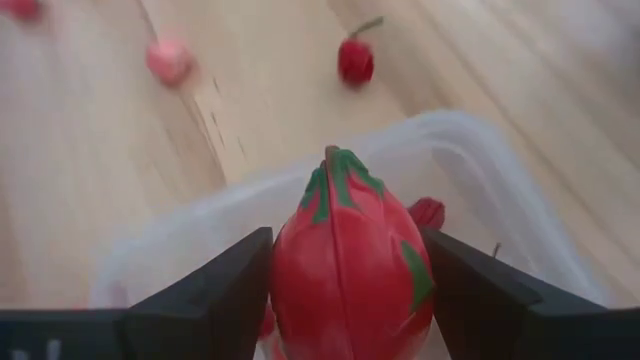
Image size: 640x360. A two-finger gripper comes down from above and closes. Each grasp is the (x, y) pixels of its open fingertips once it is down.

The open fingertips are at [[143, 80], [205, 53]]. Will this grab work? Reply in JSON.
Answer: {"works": true}

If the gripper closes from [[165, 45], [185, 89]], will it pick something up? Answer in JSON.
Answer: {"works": true}

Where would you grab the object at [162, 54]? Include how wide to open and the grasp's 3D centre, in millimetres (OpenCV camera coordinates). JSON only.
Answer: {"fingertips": [[134, 83], [213, 49]], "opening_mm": 55, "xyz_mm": [-93, -75, 208]}

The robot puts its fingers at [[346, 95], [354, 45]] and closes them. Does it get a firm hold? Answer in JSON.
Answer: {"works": true}

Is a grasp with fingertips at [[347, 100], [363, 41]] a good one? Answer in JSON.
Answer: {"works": true}

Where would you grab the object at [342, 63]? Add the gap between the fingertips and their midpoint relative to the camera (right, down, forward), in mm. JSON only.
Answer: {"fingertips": [[320, 69], [391, 71]], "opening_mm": 43, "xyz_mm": [23, -68, 196]}

